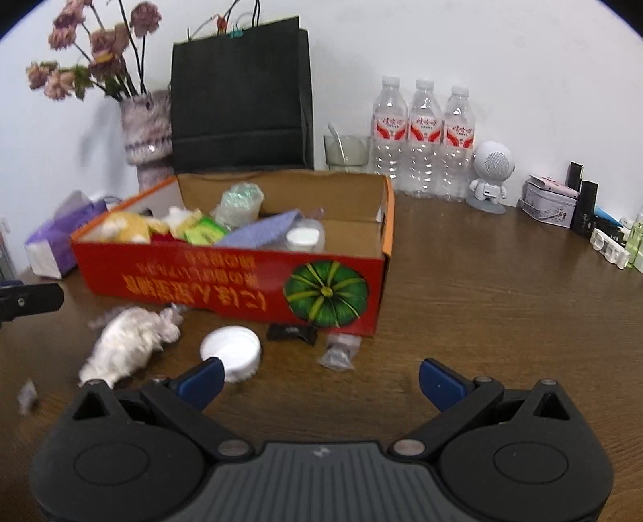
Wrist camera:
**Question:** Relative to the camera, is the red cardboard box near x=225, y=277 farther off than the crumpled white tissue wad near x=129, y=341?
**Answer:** yes

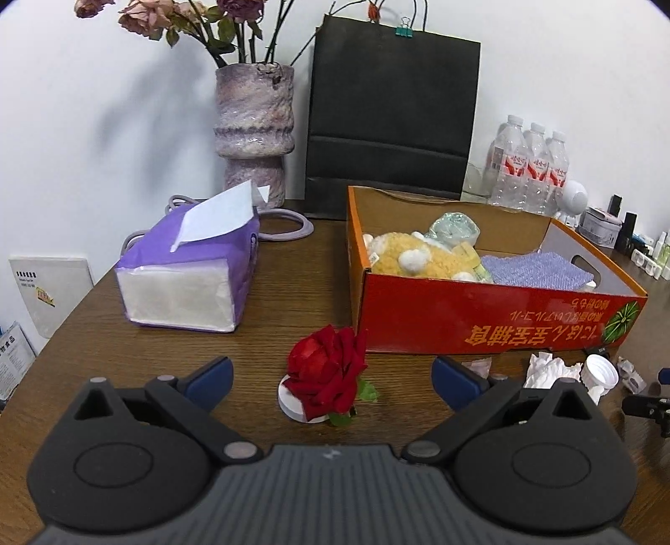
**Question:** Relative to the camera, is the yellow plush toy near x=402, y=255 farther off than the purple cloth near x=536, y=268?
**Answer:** no

